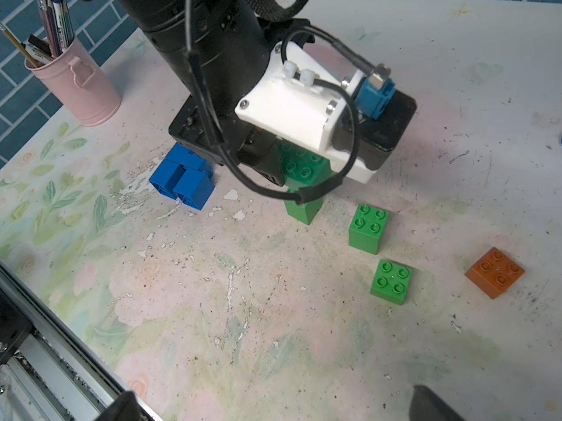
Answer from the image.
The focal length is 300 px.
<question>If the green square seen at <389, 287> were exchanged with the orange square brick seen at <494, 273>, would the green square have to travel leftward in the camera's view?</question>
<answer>no</answer>
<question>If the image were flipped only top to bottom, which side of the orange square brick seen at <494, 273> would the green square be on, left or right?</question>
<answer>left</answer>
